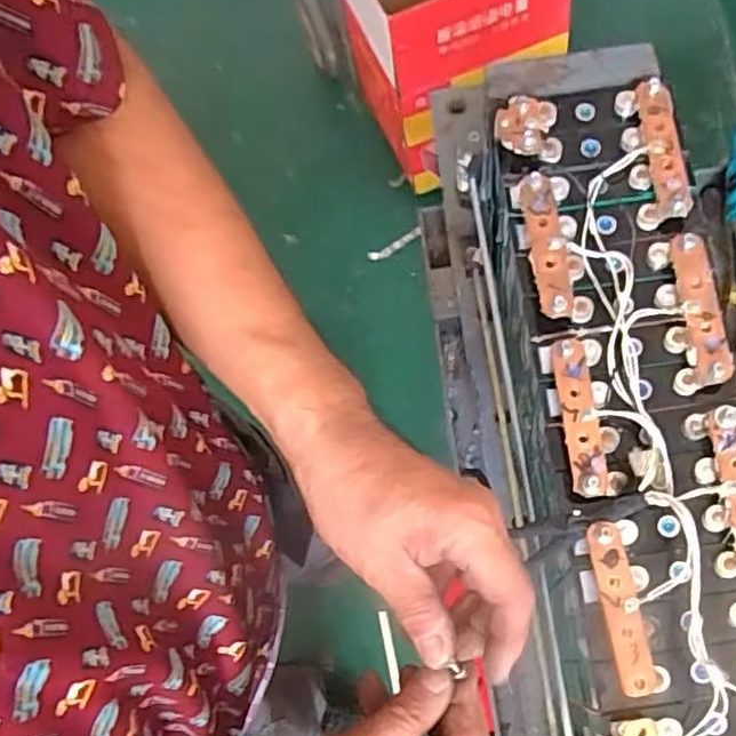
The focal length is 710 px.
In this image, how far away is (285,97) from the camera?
6.214 feet

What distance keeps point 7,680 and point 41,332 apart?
0.114 m

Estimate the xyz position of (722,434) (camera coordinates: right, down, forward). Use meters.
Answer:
(0.229, 0.043, 0.427)

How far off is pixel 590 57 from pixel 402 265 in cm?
110.4

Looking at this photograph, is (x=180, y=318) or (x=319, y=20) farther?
(x=319, y=20)

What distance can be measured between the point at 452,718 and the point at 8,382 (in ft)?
0.766

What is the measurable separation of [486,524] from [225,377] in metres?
0.149

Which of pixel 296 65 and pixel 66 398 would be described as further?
pixel 296 65

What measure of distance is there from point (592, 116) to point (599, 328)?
17.0 centimetres

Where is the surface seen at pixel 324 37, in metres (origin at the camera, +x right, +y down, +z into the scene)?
(-0.065, -0.678, 1.750)

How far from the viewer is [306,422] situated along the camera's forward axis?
0.347 metres

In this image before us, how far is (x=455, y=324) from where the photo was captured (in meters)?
0.806

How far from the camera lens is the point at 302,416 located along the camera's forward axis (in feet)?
1.142

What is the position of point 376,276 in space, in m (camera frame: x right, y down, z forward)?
(0.040, -0.187, 1.703)

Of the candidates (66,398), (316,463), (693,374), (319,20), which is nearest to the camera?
(66,398)

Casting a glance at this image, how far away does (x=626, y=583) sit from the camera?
40.2 cm

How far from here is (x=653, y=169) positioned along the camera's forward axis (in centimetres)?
51.7

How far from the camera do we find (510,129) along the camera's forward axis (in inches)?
21.39

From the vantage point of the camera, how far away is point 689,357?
1.504ft

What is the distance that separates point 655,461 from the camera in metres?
0.425

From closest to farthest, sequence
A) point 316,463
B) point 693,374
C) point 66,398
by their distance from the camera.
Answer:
point 66,398 < point 316,463 < point 693,374

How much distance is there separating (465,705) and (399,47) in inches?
49.56
